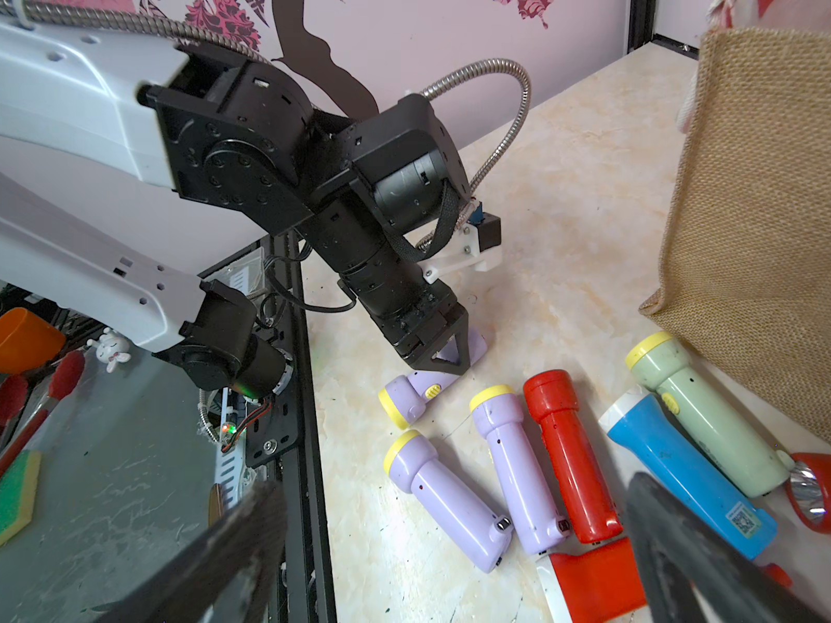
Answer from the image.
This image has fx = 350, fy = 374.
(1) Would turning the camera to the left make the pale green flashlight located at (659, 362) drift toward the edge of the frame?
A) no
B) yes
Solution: B) yes
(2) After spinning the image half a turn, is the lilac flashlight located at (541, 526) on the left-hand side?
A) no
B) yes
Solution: B) yes
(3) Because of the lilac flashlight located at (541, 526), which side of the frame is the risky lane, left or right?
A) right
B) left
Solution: A) right
